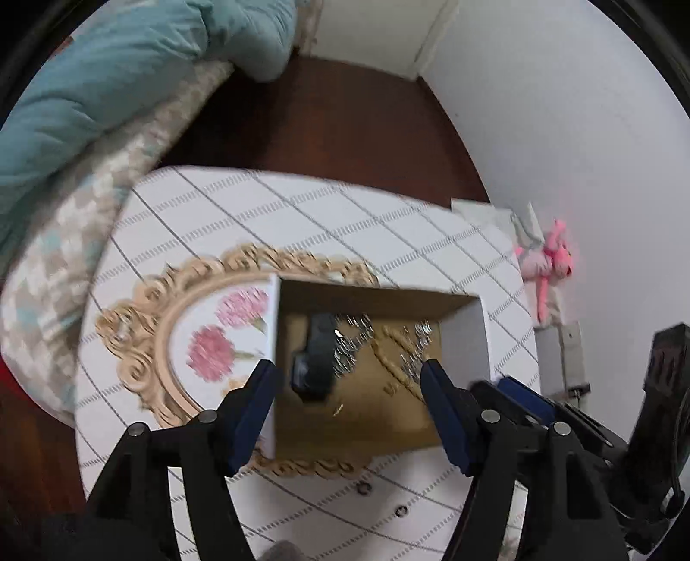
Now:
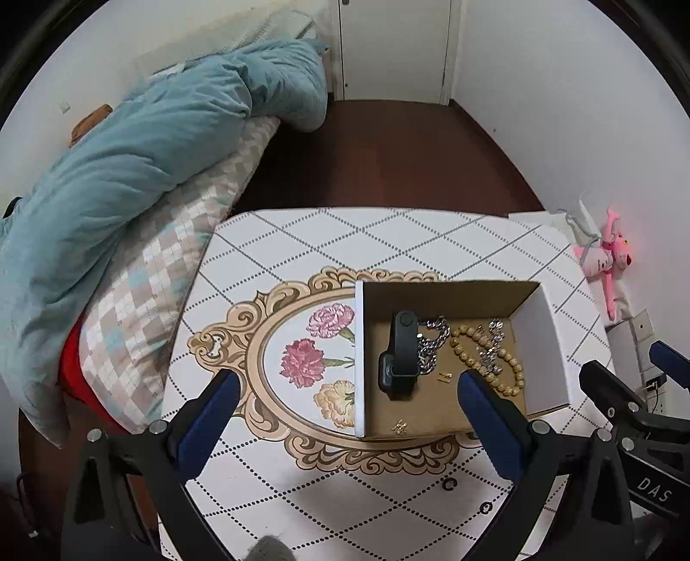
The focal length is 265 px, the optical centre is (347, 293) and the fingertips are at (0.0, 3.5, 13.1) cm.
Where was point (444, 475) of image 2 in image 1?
[359, 480]
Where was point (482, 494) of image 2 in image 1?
[397, 498]
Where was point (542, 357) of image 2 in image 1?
[469, 367]
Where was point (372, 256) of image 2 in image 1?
[297, 235]
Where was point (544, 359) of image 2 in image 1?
[470, 370]
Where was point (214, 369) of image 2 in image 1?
[121, 354]
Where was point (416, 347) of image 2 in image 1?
[333, 348]
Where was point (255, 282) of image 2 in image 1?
[167, 254]
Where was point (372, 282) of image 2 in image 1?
[291, 278]
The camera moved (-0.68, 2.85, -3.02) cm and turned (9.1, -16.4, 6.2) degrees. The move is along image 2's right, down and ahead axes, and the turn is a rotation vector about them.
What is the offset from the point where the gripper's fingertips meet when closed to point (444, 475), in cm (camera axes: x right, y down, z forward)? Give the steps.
Match in image 1: (359, 480)
Lens distortion: noticeable, but triangulation still works here
With the camera's turn undone = (359, 480) rotated by (-9.1, 16.4, -6.2) degrees = (474, 562)
Parallax in y = 562 - 475 = 87 px
Pixels from centre = 562 - 293 = 269 px
Depth = (focal length × move down - pixels from centre × move ahead) / parallax = (265 × 2.85 - 269 × (-3.02)) / 87 = (755.25 - (-812.38)) / 87 = 1567.63 / 87 = 18.0 cm
Right of the camera ≈ 8.5 cm
Down from the camera ≈ 15.9 cm
Offset = (right, down, depth) - fingertips = (8.5, 15.9, 18.0) - (0.0, 3.5, 13.1) = (8.5, 12.4, 4.9) cm
Would closing now pinch that exact spot? no
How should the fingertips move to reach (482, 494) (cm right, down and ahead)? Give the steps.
Match in image 1: (397, 498)
Lens distortion: noticeable, but triangulation still works here
With the camera's turn undone = (397, 498) rotated by (-9.1, 16.4, -6.2) degrees = (532, 597)
Parallax in y = 597 - 494 = 103 px
Pixels from centre = 597 - 293 = 304 px
Depth = (focal length × move down - pixels from centre × move ahead) / parallax = (265 × 2.85 - 304 × (-3.02)) / 103 = (755.25 - (-918.08)) / 103 = 1673.33 / 103 = 16.2 cm
Right of the camera ≈ 12.1 cm
Down from the camera ≈ 17.9 cm
Offset = (right, down, depth) - fingertips = (12.1, 17.9, 16.2) - (0.0, 3.5, 13.1) = (12.1, 14.4, 3.1) cm
Would closing now pinch that exact spot? no
